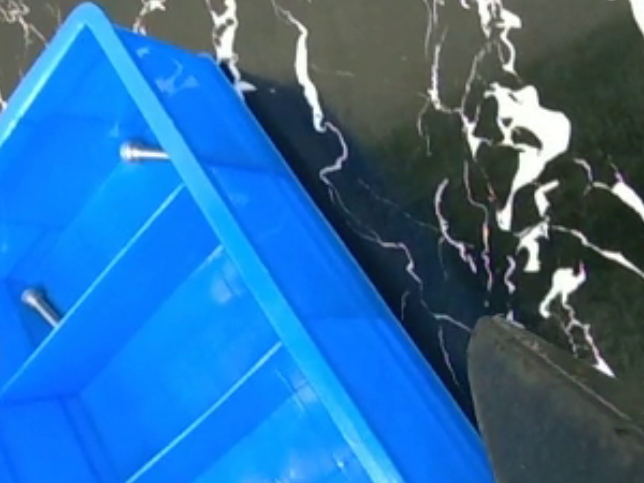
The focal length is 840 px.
Question: Not the pixel distance, the real one: how far is the spot at (157, 301) from the tray at pixel (232, 333)? (in cm) Answer in a sentence.
Answer: It's about 4.6 cm.

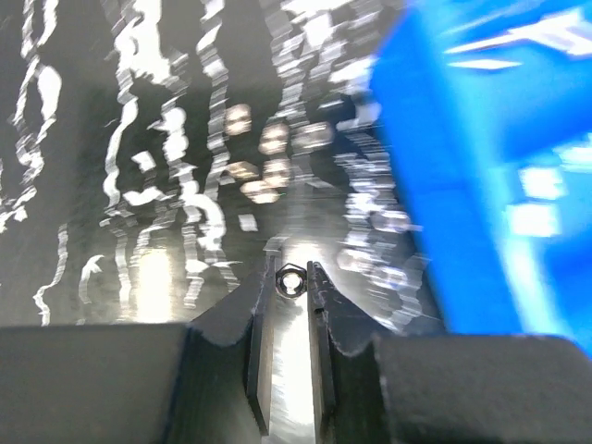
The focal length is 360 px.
Question: Not the pixel distance, the real one: how far is the bright blue rectangular plastic tray at pixel (481, 157) from the spot at (372, 55)? (in cm) Answer in a sentence.
Answer: It's about 11.7 cm.

